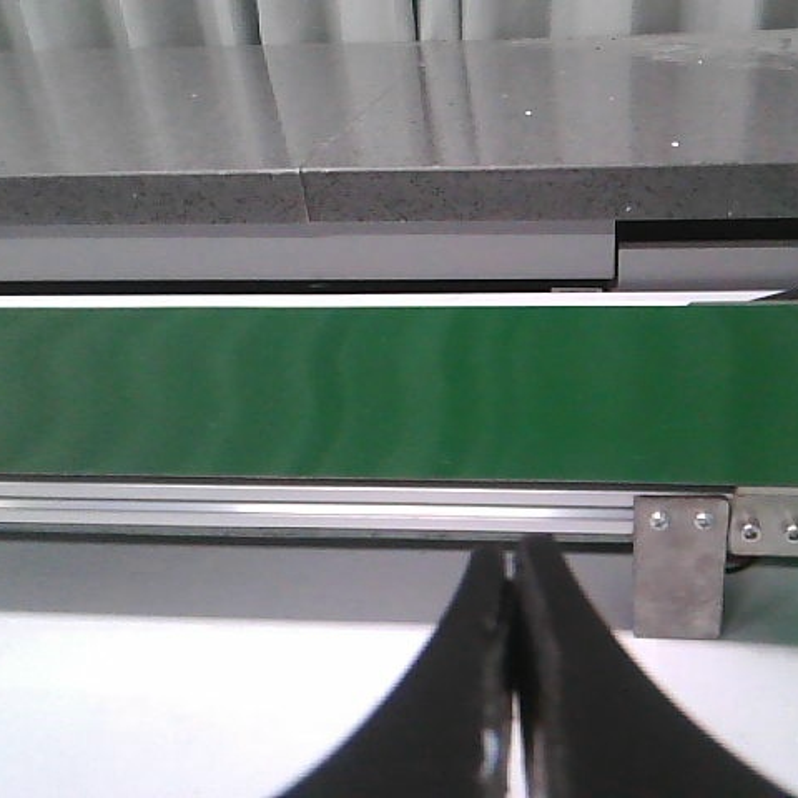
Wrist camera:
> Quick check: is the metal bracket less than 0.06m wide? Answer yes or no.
Yes.
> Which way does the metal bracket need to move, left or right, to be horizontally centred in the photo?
Left.
